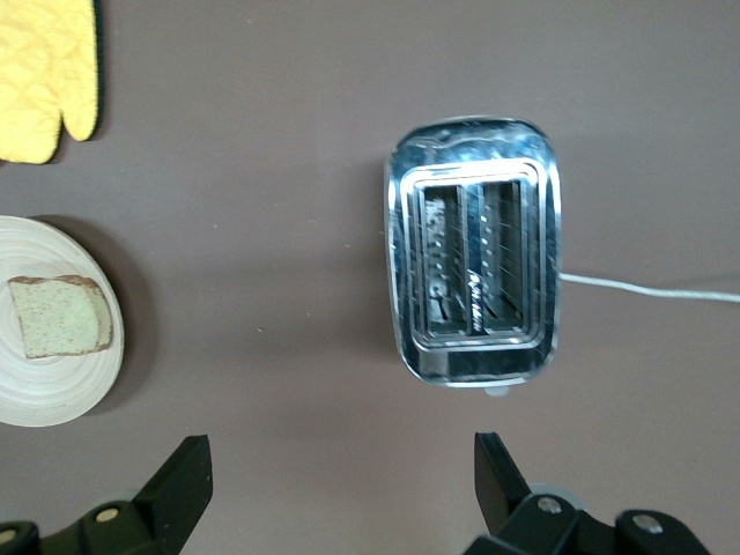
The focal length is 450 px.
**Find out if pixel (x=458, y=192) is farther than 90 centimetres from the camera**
No

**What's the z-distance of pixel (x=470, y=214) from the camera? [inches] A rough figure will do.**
16 inches

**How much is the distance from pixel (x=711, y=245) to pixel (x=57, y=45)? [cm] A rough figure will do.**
87 centimetres

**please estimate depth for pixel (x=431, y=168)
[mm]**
393 millimetres

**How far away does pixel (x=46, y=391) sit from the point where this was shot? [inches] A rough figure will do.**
26 inches

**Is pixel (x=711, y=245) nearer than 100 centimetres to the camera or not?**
Yes

